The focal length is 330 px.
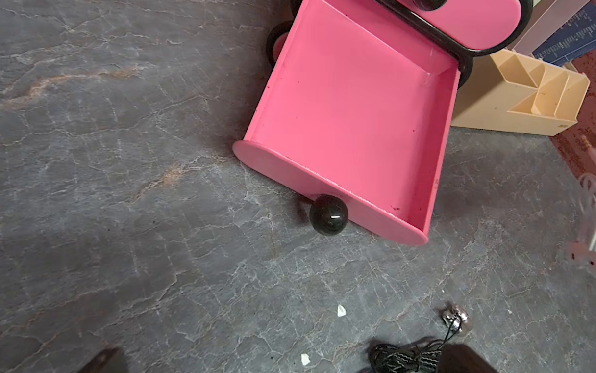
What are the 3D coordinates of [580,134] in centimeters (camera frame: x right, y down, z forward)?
(55.4, -9.8, 67.2)

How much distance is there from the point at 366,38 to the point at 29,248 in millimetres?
325

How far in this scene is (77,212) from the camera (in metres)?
0.212

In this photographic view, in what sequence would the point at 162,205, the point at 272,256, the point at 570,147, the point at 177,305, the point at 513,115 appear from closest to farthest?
the point at 177,305 < the point at 162,205 < the point at 272,256 < the point at 513,115 < the point at 570,147

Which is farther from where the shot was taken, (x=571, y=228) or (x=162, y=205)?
(x=571, y=228)

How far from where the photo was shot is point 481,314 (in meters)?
0.349

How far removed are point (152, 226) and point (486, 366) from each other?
0.210 m

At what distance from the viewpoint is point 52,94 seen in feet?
0.781

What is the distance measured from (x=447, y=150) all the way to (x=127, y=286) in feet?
1.382

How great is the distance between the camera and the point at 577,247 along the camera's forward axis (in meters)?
0.229

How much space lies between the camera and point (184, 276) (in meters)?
0.228

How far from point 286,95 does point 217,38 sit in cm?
12.4

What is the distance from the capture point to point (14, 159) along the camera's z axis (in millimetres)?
208

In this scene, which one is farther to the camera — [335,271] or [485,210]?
[485,210]

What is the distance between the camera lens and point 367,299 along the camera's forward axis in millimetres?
291

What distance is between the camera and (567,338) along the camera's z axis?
1.305 feet

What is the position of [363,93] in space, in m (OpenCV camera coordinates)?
(0.064, -0.086, 0.324)

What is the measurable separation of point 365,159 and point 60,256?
245 millimetres

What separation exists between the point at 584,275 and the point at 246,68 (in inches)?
20.69

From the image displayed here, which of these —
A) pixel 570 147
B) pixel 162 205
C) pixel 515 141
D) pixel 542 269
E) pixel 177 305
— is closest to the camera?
pixel 177 305

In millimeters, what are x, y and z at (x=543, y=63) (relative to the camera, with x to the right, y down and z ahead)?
(386, -183, 533)

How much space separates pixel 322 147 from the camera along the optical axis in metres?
0.293

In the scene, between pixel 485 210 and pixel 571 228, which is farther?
pixel 571 228
